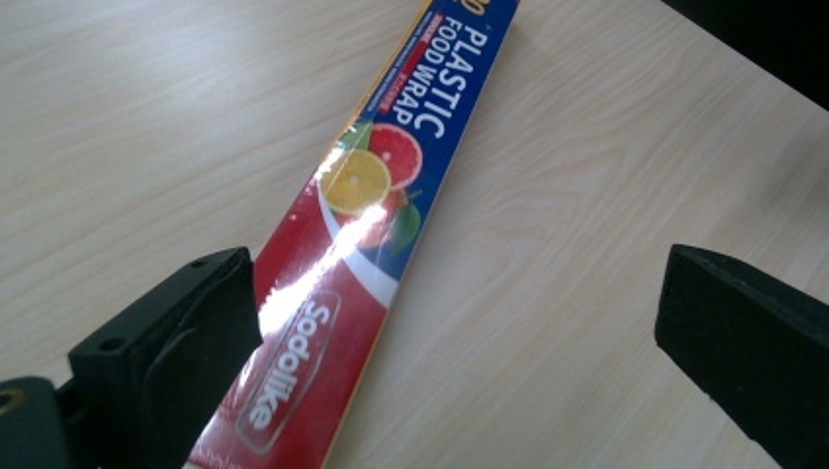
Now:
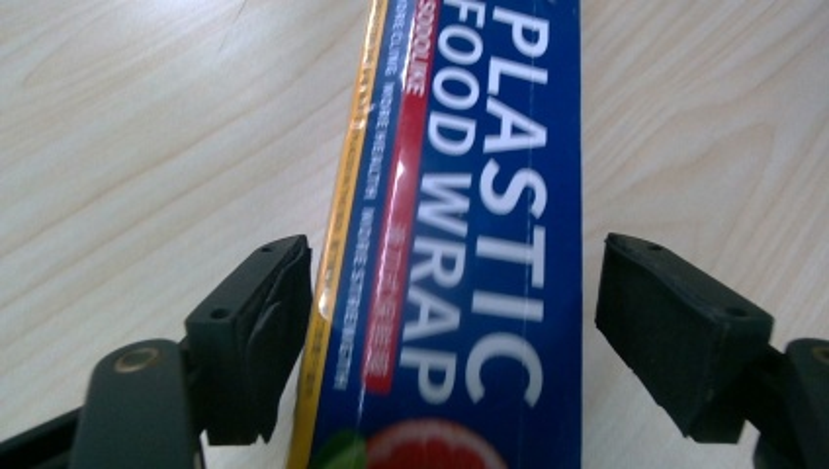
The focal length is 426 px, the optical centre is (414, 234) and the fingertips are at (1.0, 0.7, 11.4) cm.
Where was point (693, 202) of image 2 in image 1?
[577, 184]
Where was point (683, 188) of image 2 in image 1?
[571, 176]
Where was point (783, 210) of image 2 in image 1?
[628, 191]
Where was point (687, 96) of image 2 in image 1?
[576, 130]
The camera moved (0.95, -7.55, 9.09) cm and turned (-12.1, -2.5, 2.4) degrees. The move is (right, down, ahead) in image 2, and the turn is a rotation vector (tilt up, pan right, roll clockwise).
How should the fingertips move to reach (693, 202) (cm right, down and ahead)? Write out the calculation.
Same point in image 1: (577, 184)
Lens distortion: small
Without the rotation = (577, 184) rotated by (12.1, 2.5, -2.4) degrees = (603, 79)
Disparity in y = 79 − 202 = -123 px
Pixels from centre = 79 − 234 = -155 px
Depth = (focal length × move down − pixels from centre × move ahead) ÷ disparity = (426 × (-7.55) − (-155) × 9.09) ÷ (-123) = (-3216.3 − (-1408.95)) ÷ (-123) = -1807.35 ÷ (-123) = 14.7 cm
Right of the camera = (x − centre x) × depth ÷ focal length = (693 − 414) × 14.7 ÷ 426 = 9.6 cm
Down from the camera = (y − centre y) × depth ÷ focal length = (202 − 234) × 14.7 ÷ 426 = -1.1 cm
From the fingertips = (right, down, depth) − fingertips = (9.6, -1.1, 14.7) − (1.0, 0.7, 11.4) = (8.6, -1.8, 3.3) cm
Between the fingers? no
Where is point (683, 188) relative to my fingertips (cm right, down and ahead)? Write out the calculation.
Same point in image 1: (571, 176)
Lens distortion: small
Without the rotation = (571, 176) rotated by (12.1, 2.5, -2.4) degrees = (597, 71)
Disparity in y = 71 − 188 = -117 px
Pixels from centre = 71 − 234 = -163 px
Depth = (focal length × move down − pixels from centre × move ahead) ÷ disparity = (426 × (-7.55) − (-163) × 9.09) ÷ (-117) = (-3216.3 − (-1481.67)) ÷ (-117) = -1734.63 ÷ (-117) = 14.8 cm
Right of the camera = (x − centre x) × depth ÷ focal length = (683 − 414) × 14.8 ÷ 426 = 9.3 cm
Down from the camera = (y − centre y) × depth ÷ focal length = (188 − 234) × 14.8 ÷ 426 = -1.6 cm
From the fingertips = (right, down, depth) − fingertips = (9.3, -1.6, 14.8) − (1.0, 0.7, 11.4) = (8.3, -2.3, 3.4) cm
Between the fingers? no
